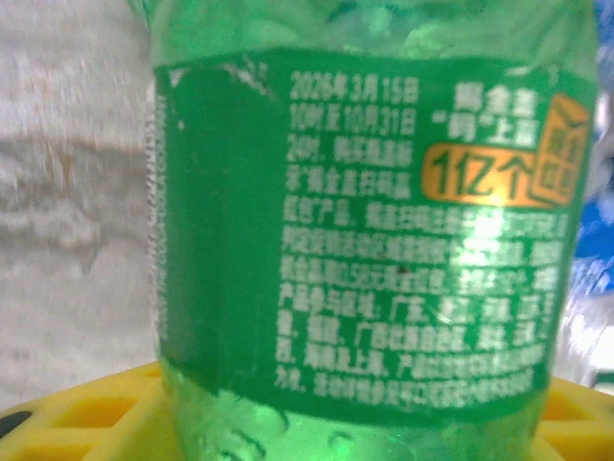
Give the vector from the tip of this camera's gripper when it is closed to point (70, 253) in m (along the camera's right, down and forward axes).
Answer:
(-0.116, -0.025, 0.085)

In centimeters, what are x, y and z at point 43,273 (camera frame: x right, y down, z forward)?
(-12.4, 2.0, 17.3)

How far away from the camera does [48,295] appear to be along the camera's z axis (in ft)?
0.56

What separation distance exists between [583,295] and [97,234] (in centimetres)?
24.9

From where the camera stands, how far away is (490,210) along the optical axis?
0.05 metres

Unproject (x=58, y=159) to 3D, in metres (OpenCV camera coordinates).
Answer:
(-0.126, -0.035, 0.186)

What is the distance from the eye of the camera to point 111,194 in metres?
0.19

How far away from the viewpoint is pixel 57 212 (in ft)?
0.59

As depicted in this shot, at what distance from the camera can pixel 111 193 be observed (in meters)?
0.19

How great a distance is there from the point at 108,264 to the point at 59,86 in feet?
0.32

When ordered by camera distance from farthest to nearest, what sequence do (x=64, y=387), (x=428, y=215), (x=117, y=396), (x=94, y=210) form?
(x=94, y=210), (x=64, y=387), (x=117, y=396), (x=428, y=215)

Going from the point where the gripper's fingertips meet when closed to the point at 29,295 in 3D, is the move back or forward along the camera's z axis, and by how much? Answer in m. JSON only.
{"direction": "forward", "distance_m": 0.076}

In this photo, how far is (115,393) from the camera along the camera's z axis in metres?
0.07

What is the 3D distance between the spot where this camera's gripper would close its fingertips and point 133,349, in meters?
0.12

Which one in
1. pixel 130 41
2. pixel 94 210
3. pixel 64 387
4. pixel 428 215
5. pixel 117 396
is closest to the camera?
pixel 428 215

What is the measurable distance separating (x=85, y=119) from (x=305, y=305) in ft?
0.64

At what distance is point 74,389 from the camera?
0.07 metres

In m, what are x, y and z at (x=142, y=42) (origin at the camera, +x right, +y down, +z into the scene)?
(-0.096, -0.107, 0.212)

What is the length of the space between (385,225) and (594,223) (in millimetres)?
188

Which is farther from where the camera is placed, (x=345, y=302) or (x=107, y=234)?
(x=107, y=234)

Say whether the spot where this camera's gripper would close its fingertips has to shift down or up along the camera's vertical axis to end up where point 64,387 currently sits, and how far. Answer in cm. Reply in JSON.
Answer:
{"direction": "down", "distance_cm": 3.4}

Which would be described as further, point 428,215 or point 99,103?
point 99,103

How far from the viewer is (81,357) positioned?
16.8 centimetres

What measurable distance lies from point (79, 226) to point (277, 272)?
0.17 m

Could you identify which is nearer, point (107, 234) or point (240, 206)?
point (240, 206)

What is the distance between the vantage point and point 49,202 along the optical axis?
0.18 meters

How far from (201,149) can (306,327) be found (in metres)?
0.03
